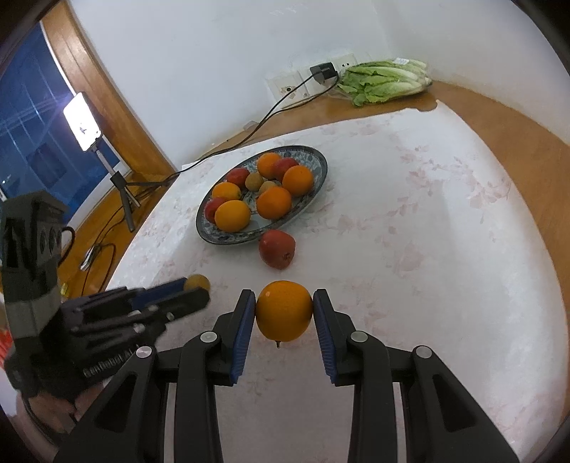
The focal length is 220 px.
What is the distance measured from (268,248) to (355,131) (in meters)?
0.239

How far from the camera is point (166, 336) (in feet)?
0.626

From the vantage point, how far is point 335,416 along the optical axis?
0.330 feet

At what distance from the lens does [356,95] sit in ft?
1.224

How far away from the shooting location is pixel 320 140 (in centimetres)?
31.5

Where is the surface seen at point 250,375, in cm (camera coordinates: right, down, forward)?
(-2.5, 10.0, 13.8)

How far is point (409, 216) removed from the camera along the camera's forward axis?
6.59 inches

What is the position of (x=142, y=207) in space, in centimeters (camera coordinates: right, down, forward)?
(-39.4, -8.8, 51.1)

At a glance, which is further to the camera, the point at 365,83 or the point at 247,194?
the point at 365,83

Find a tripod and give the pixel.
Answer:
(83,122)

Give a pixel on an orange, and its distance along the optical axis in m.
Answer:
(284, 310), 0.110 m

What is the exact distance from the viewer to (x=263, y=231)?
0.709 ft

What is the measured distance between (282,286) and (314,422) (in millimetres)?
94

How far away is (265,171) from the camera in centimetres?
26.5

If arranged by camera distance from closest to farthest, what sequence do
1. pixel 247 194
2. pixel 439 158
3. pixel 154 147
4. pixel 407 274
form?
pixel 407 274 → pixel 439 158 → pixel 247 194 → pixel 154 147

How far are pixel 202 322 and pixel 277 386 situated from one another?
3.76 inches

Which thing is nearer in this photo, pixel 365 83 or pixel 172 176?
pixel 365 83

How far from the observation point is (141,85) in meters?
0.354

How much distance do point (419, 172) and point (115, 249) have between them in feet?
2.029
